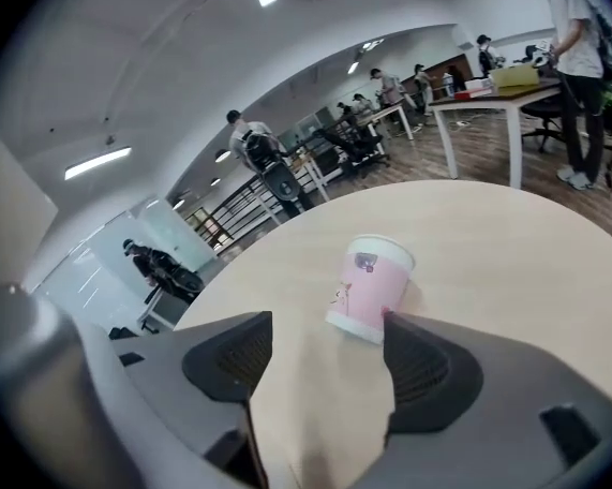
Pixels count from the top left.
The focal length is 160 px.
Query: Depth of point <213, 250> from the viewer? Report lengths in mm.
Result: Maybe 4103 mm.
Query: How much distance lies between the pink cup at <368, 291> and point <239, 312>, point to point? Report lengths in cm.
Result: I get 28.0 cm.
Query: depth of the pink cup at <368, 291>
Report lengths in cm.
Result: Estimated at 12.4 cm.
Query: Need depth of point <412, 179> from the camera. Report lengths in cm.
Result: The camera is 151.0 cm from point <412, 179>.
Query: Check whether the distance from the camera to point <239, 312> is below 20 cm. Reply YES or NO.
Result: NO
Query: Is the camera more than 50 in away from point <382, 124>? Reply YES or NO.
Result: YES
